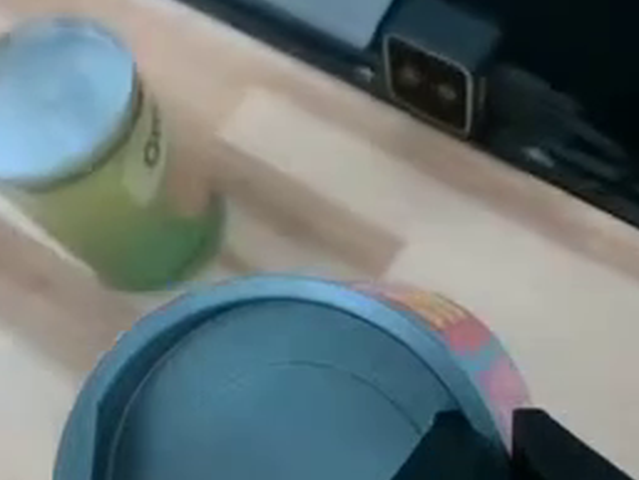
Q: is the spot at pixel (508, 235) nearer to camera compared to the spot at pixel (100, 100)
(yes/no)
A: no
Q: is the spot at pixel (108, 170) nearer to camera compared to the spot at pixel (617, 177)
(yes/no)
A: yes
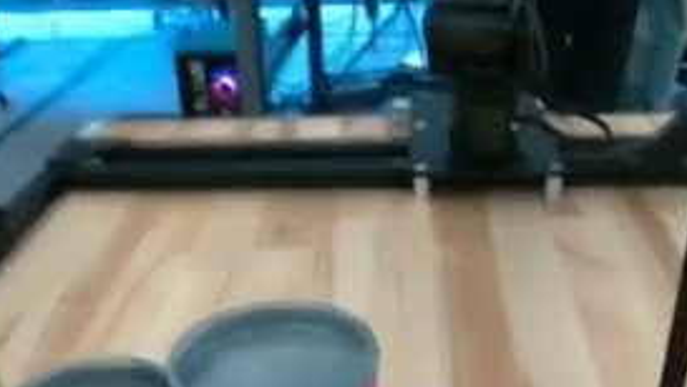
Q: is the spot at pixel (572, 119) nearer to camera compared to the spot at pixel (391, 340)
(yes/no)
A: no
Q: is the spot at pixel (202, 295) nearer to camera compared to the spot at pixel (411, 385)
(yes/no)
A: no
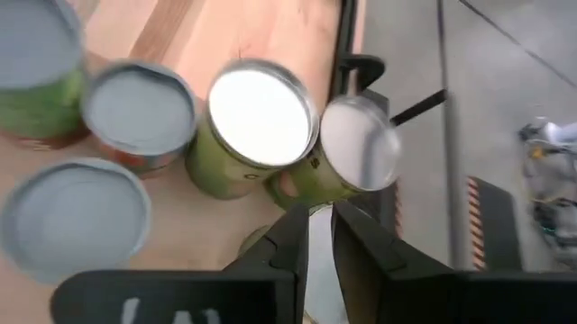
Q: is the spot at pixel (410, 33) nearer to camera compared to the spot at pixel (273, 209)
(yes/no)
A: no
Q: is the spot at pixel (67, 238) nearer to camera compared to the spot at pixel (321, 94)
(yes/no)
A: yes
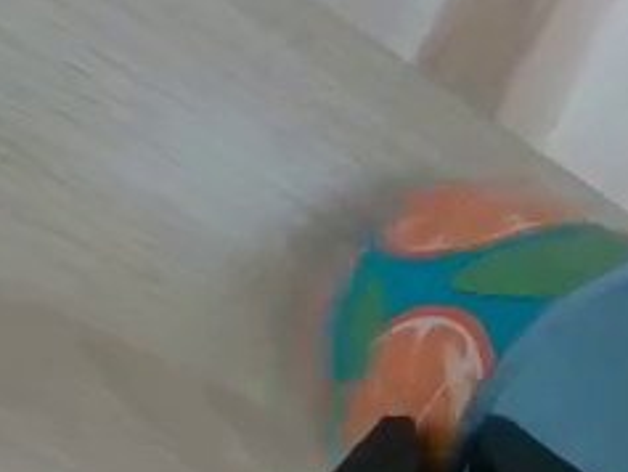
Q: is the spot at pixel (176, 364) nearer to camera compared to the spot at pixel (488, 319)
(yes/no)
A: no
Q: is the spot at pixel (303, 247) nearer to camera compared to the spot at pixel (608, 72)
(yes/no)
A: yes
